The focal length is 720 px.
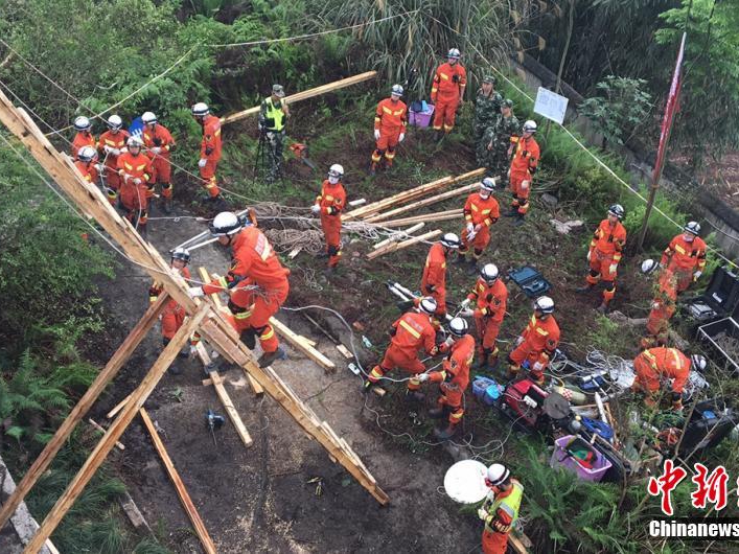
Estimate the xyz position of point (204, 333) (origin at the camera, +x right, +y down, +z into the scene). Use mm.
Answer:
(-1629, 562, 7038)

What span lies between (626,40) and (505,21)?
3191mm

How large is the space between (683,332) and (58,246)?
9492mm

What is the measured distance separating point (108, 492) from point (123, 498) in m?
0.20

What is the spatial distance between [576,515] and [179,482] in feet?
15.6

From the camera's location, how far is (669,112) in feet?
36.6

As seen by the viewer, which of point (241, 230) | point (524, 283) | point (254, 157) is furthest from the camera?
point (254, 157)

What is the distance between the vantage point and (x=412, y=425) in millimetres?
10060

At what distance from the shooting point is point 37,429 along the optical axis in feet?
28.2

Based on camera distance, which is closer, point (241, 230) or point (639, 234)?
point (241, 230)

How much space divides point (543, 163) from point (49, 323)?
10561 millimetres

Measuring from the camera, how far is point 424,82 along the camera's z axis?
16.2 meters

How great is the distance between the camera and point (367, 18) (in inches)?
629

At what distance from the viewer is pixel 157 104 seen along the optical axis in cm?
1444

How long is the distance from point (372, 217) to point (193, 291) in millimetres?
6668

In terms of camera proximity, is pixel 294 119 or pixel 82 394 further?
pixel 294 119

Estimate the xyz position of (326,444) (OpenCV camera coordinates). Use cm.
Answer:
(-49, 191, 816)

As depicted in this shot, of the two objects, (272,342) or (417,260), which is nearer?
(272,342)

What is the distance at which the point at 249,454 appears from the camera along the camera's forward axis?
30.8ft

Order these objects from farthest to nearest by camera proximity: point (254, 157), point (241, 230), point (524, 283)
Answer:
point (254, 157) > point (524, 283) > point (241, 230)

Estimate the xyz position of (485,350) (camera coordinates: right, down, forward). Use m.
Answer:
(1.75, 1.12, 10.97)

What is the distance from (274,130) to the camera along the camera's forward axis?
13.4 m

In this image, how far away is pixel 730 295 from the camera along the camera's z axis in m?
11.4
